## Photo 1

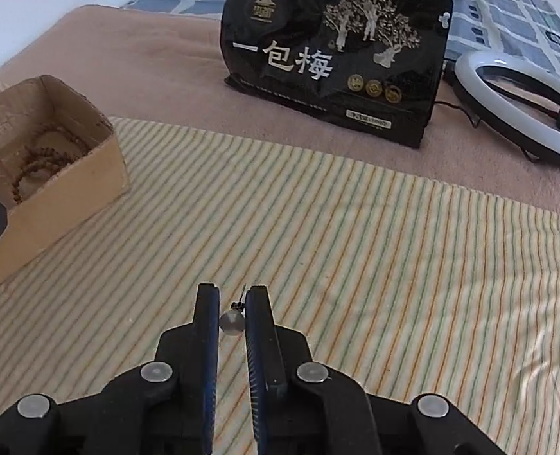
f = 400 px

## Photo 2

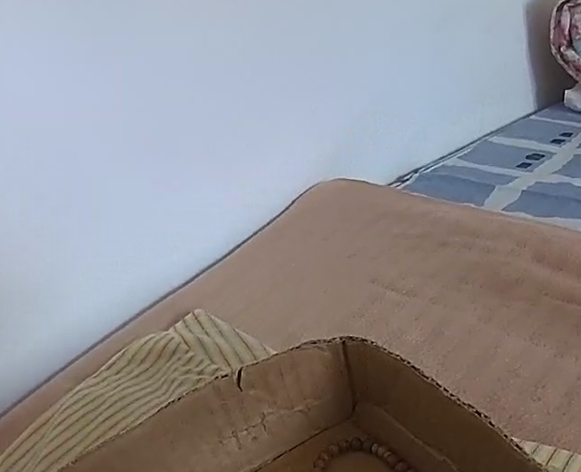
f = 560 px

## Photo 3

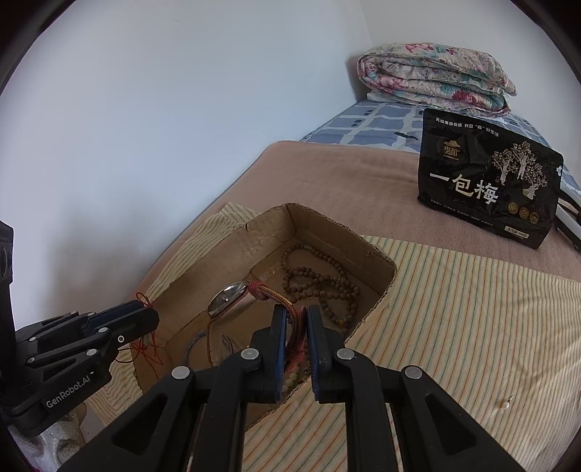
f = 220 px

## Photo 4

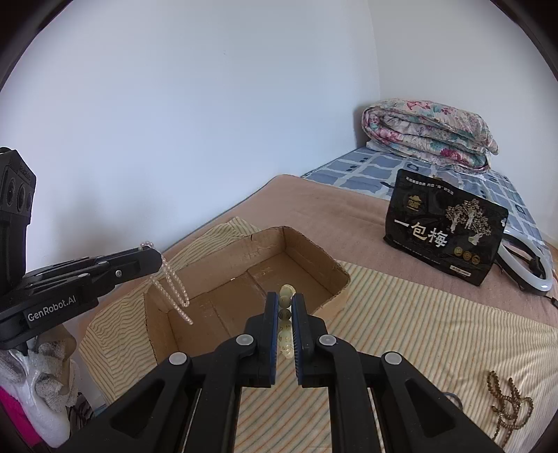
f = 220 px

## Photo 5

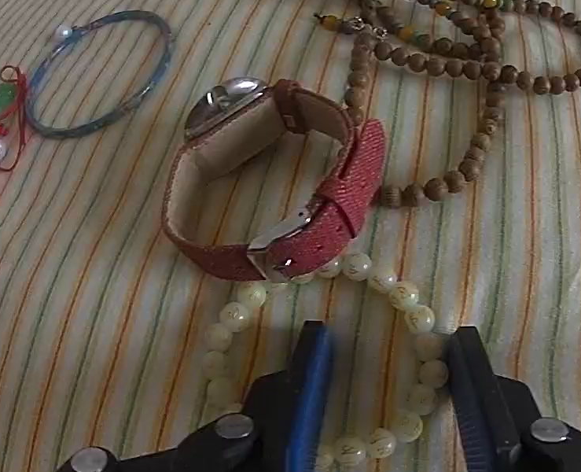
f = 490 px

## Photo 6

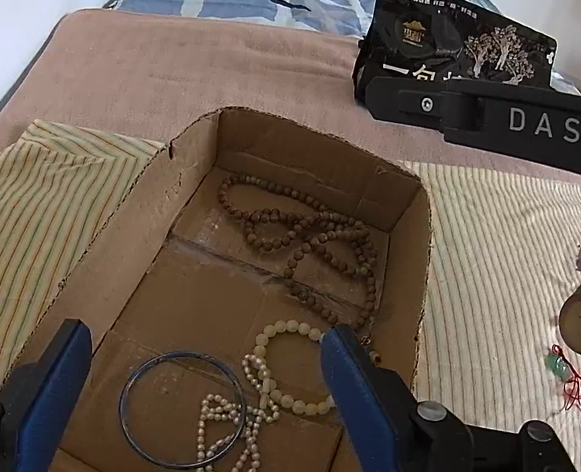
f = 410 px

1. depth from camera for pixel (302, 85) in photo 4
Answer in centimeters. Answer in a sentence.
From where the picture was taken, pixel (302, 85) in photo 4 is about 60.4 cm away.
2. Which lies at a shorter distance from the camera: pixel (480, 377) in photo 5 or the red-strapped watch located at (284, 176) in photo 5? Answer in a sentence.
Between pixel (480, 377) in photo 5 and the red-strapped watch located at (284, 176) in photo 5, the one more in the foreground is pixel (480, 377) in photo 5.
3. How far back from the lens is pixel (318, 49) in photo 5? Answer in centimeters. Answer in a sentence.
Measured from the camera, pixel (318, 49) in photo 5 is 17.2 cm away.
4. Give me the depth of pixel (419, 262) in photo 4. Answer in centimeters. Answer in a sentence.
Along the camera's viewing axis, pixel (419, 262) in photo 4 is 34.5 cm out.
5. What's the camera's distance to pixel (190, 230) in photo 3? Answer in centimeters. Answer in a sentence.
The camera is separated from pixel (190, 230) in photo 3 by 40.6 cm.
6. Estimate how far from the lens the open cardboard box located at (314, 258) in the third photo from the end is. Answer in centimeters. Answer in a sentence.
Measured from the camera, the open cardboard box located at (314, 258) in the third photo from the end is 32.6 cm away.
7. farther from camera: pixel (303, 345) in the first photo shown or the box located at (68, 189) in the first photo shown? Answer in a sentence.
In terms of distance to the camera, between pixel (303, 345) in the first photo shown and the box located at (68, 189) in the first photo shown the larger belongs to the box located at (68, 189) in the first photo shown.
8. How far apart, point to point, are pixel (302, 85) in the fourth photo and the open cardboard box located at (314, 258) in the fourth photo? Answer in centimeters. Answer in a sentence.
The actual distance between pixel (302, 85) in the fourth photo and the open cardboard box located at (314, 258) in the fourth photo is close to 64.0 cm.
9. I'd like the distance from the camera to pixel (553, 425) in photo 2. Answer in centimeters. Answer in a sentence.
Pixel (553, 425) in photo 2 is at a depth of 27.5 cm.
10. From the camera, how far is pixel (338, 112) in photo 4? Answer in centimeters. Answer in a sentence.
Pixel (338, 112) in photo 4 is at a depth of 82.4 cm.
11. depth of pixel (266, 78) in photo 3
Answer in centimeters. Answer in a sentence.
The distance between the lens and pixel (266, 78) in photo 3 is 45.9 cm.
